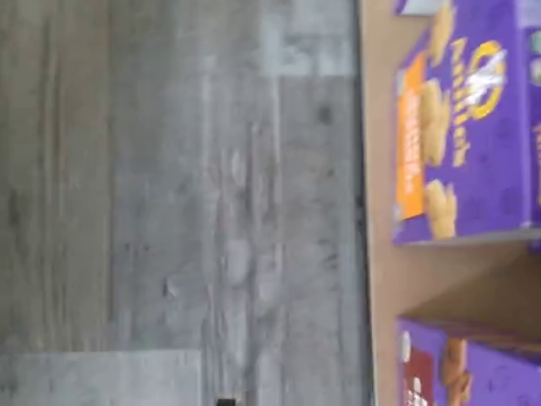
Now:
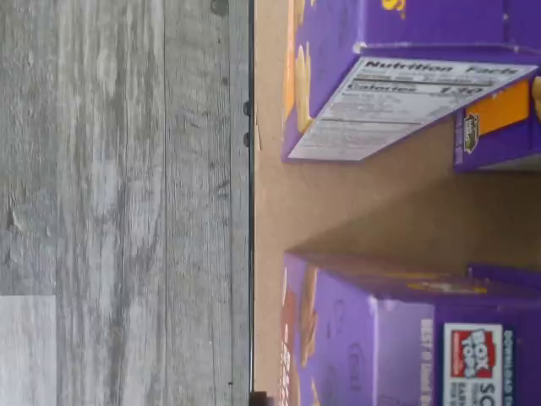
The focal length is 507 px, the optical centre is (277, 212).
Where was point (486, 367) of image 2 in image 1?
out of view
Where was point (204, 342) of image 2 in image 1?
[319, 389]
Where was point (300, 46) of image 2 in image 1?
[436, 179]
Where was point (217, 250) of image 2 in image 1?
[328, 311]
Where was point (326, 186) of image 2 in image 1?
[428, 263]
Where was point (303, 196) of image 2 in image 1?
[409, 271]
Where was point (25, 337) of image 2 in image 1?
[177, 385]
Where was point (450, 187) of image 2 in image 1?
[528, 262]
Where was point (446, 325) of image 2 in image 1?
out of view
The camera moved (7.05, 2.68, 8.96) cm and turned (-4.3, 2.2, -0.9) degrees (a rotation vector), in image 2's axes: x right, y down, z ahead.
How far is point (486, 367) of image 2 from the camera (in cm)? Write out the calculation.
Same point in image 1: out of view, so can't triangulate
Depth ≈ 10.7 cm
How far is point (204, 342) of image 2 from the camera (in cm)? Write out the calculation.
Same point in image 1: (319, 389)
Lens distortion: small
With the camera's turn undone = (319, 389) rotated by (4.3, -2.2, 0.9) degrees = (296, 347)
Disparity in x = 296 - 204 = 92 px
Pixels from centre = 296 - 277 = 19 px
Depth = (focal length * move right - pixels from centre * move ahead) / disparity = (507 * 7.05 - 19 * 8.96) / 92 = (3574.35 - 170.24) / 92 = 3404.11 / 92 = 37.0 cm
